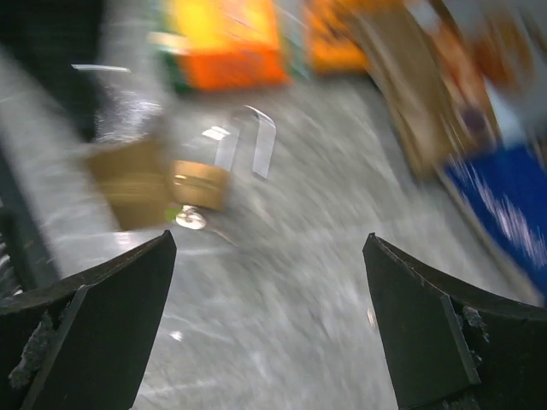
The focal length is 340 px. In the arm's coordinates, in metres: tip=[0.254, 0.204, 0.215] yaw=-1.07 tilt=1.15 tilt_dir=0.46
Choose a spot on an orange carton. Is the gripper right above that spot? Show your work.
Orange carton: pixel (232, 51)
Spot straight below the gripper: (258, 274)
Offset right in the image ≈ -0.031 m
Offset up in the image ≈ 0.214 m
Image right, in the arm's axes = (cos(yaw), sin(yaw)) = (cos(-1.07), sin(-1.07)) = (0.480, -0.877)
Image up, in the arm's axes = (-sin(yaw), cos(yaw)) = (0.877, 0.480)
Move = offset right × image right + offset up × image up = -0.031 × (0.480, -0.877) + 0.214 × (0.877, 0.480) = (0.173, 0.130) m
Goal = tip + move = (0.254, 0.204) + (0.173, 0.130) = (0.427, 0.334) m
Distance to move = √(0.173² + 0.130²) = 0.216 m
Lined up (within 0.02 m)? 0.216 ≥ 0.02, so no
